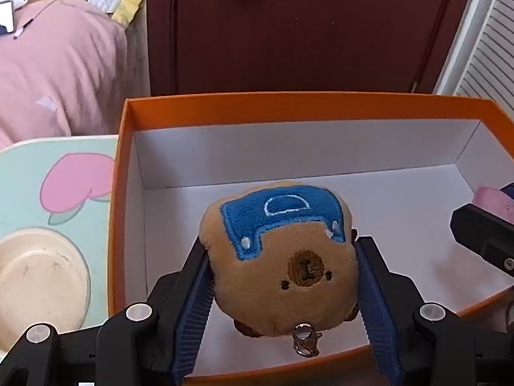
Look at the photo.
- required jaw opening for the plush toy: 4.4 centimetres.
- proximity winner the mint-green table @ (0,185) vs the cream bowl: The cream bowl.
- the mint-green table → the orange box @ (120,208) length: 13.7 centimetres.
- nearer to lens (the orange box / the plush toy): The plush toy.
